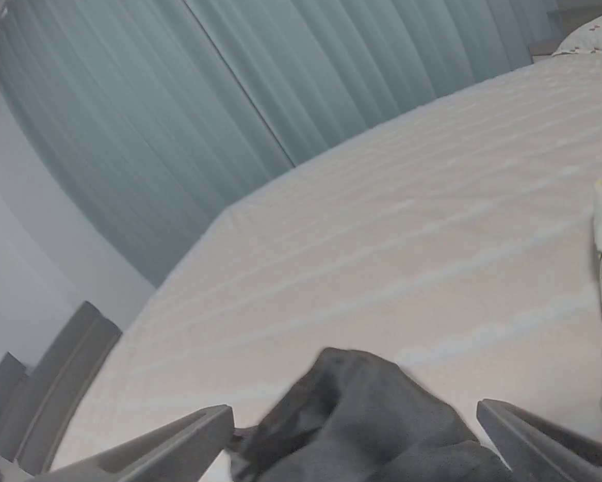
**Checking: how far is the point at (173, 373) from my camera right now?**
Somewhere near 34.7 cm.

**What distance separates the point at (466, 75) from the camera?**
Approximately 100.1 cm.

**Check whether the distance from the camera to the point at (348, 316) is below 37 cm. Answer yes or no.**
yes

**Which sits in front relative to the camera, the point at (126, 147) or the point at (352, 169)?**
The point at (352, 169) is closest.

**Between the point at (168, 301) and the point at (150, 447), which is further from where the shot was taken?**
Probably the point at (168, 301).

**I'd like to know the distance between the point at (126, 147) and the point at (173, 373).**
Somewhere around 174.1 cm.

